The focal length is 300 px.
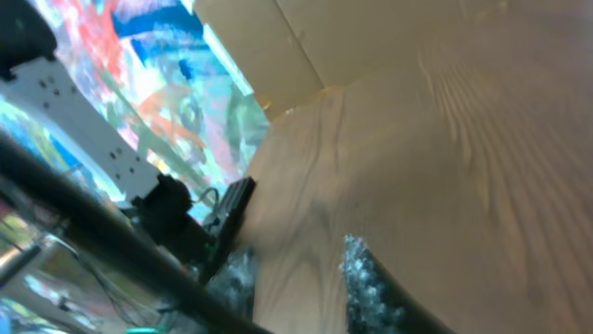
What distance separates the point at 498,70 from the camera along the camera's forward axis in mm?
488

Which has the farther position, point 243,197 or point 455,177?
point 243,197

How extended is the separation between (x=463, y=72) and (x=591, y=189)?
338 millimetres

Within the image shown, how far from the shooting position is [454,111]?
1.530 ft

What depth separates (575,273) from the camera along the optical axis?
0.737ft

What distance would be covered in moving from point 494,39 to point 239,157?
0.817 metres

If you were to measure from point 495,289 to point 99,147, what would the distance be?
1.518 ft

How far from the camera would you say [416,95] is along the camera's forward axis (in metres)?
0.573

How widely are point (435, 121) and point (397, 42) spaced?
15.26 inches

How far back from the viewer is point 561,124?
338 mm

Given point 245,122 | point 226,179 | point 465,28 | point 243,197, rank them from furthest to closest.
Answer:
1. point 226,179
2. point 245,122
3. point 465,28
4. point 243,197

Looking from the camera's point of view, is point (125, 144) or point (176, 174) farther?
point (176, 174)

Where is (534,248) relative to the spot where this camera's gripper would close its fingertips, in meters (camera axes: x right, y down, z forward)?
(0.205, 0.035, 0.158)

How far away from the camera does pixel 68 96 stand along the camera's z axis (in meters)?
0.367

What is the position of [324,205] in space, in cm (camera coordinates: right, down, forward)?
(4.8, 6.1, 46.4)

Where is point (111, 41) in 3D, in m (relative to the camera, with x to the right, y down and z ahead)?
(-0.570, -0.389, 0.933)

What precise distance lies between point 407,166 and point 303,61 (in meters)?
0.531

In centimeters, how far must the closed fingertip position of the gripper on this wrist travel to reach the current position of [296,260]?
32.2

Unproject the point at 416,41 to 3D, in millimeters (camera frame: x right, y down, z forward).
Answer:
(313, -316, 761)

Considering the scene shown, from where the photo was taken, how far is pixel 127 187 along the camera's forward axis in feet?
1.361

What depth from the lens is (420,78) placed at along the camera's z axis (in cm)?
62.0

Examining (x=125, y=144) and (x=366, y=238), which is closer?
(x=366, y=238)

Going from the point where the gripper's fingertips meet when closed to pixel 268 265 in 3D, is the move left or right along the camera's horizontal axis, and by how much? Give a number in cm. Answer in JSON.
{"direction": "left", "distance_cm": 3.6}

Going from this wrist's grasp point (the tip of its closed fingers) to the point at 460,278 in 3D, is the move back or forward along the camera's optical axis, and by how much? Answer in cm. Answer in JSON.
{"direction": "forward", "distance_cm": 17.3}

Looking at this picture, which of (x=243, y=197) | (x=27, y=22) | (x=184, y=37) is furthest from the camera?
(x=184, y=37)

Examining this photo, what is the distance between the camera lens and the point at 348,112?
68.3cm

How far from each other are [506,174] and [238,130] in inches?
32.99
